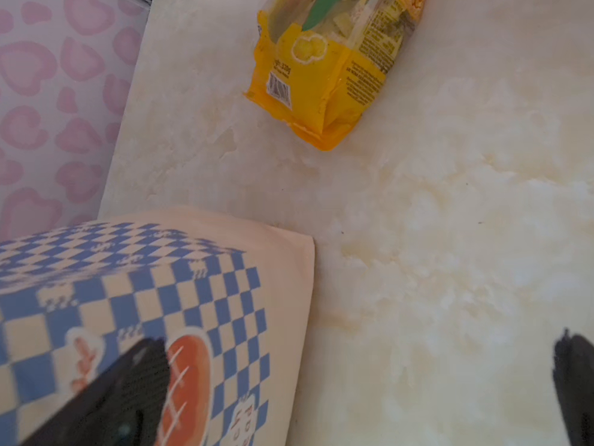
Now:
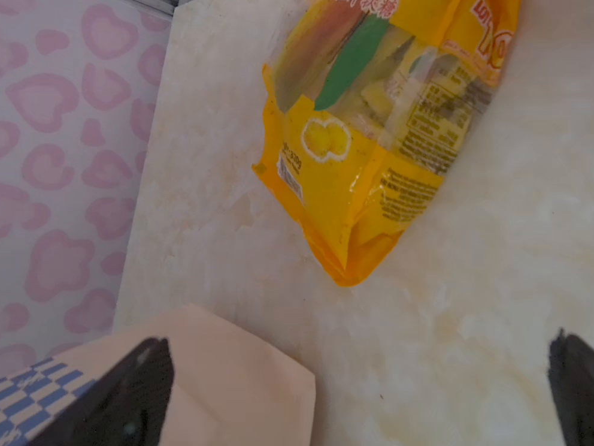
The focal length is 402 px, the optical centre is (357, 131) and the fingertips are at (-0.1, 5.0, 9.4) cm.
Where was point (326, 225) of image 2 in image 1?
[308, 108]
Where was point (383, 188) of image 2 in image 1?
[348, 73]
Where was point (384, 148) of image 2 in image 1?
[349, 49]
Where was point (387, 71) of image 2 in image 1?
[349, 6]
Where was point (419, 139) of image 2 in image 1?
[371, 43]
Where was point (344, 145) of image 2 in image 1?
[322, 49]
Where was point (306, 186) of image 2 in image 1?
[293, 85]
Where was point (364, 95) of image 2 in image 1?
[335, 20]
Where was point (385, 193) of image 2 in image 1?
[349, 77]
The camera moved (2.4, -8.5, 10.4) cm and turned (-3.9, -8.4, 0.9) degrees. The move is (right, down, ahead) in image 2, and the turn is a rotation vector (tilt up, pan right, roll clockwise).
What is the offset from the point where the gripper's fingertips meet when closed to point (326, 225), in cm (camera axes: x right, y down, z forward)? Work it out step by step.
In image 1: (308, 108)
Lens distortion: small
Without the rotation = (308, 108) rotated by (3.9, 8.4, -0.9) degrees = (367, 81)
Disparity in y = 81 - 225 = -144 px
Pixels from centre = 81 - 131 = -50 px
Depth = (focal length * move down - pixels from centre * move ahead) / disparity = (402 * (-8.5) - (-50) * 10.4) / (-144) = (-3417 - (-520)) / (-144) = -2897 / (-144) = 20.1 cm
Right of the camera ≈ -1.6 cm
Down from the camera ≈ 4.4 cm
From the fingertips = (right, down, depth) - fingertips = (-1.6, 4.4, 20.1) - (-0.1, 5.0, 9.4) = (-1.5, -0.6, 10.7) cm
Between the fingers? no
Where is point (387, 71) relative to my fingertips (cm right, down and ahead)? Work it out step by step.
In image 1: (349, 6)
Lens distortion: small, but non-square pixels can throw off triangulation
Depth ≈ 18.9 cm
Right of the camera ≈ 1.4 cm
Down from the camera ≈ -2.6 cm
From the fingertips = (right, down, depth) - fingertips = (1.4, -2.6, 18.9) - (-0.1, 5.0, 9.4) = (1.5, -7.6, 9.5) cm
Between the fingers? no
